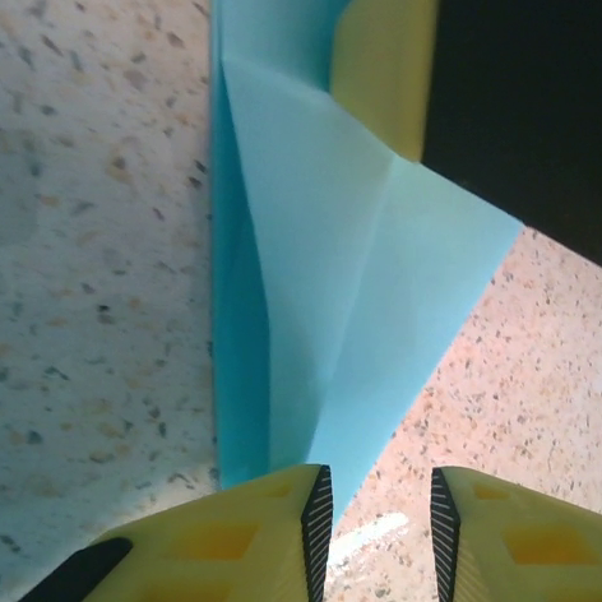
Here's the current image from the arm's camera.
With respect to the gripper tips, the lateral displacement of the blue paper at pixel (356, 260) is 0.7 centimeters to the left.
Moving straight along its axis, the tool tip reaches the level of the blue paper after 4.4 centimeters.
